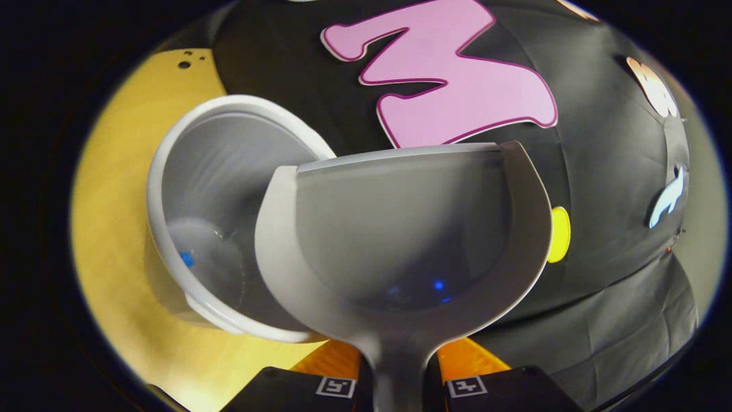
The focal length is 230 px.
What's the camera depth reading for pixel [338, 361], in centimeters? Just the number.
Answer: 8.0
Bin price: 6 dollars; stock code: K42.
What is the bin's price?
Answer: 6 dollars
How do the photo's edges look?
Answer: The view is rounded by a wide-angle lens, with dark corners.
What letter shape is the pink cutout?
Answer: Like a letter M
camera to pixel [532, 297] distance pls
Give it in centimeters. Just the number.
Answer: 41.9
Is the grey dustpan at [401, 241] further back in the scene than pixel [577, 161]? Return a boolean.
Answer: False
From where this photo was taken, how far away is pixel [452, 213], in centimeters? Just the number.
Answer: 13.9
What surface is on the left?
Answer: There is a plain yellowish surface on the left.
